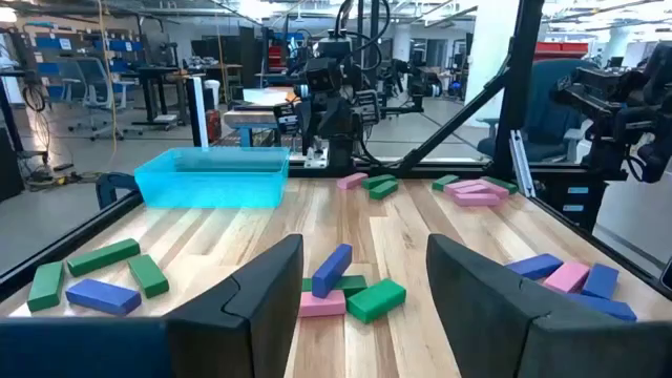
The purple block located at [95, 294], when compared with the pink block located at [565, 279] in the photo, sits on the left.
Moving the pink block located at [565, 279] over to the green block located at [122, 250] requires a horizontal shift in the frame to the left.
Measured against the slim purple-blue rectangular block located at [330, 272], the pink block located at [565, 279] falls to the right in the image.
